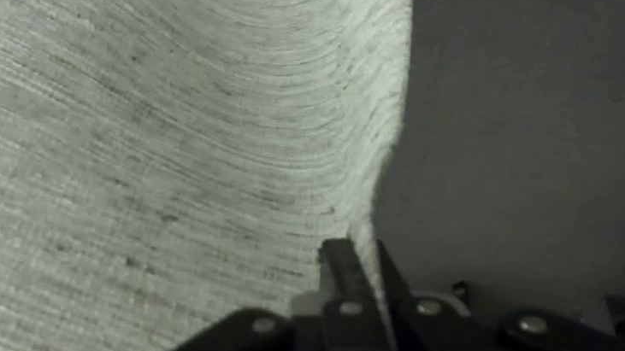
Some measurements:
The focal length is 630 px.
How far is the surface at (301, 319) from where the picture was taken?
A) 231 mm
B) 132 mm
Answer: B) 132 mm
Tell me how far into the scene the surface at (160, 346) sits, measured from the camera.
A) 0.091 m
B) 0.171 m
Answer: B) 0.171 m
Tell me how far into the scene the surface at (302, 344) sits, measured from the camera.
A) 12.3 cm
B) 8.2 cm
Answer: A) 12.3 cm
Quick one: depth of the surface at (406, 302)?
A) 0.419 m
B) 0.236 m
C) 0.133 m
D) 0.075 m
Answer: C) 0.133 m
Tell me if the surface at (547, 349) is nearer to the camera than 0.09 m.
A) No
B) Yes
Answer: A) No
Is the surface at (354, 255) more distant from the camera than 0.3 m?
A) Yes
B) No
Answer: B) No
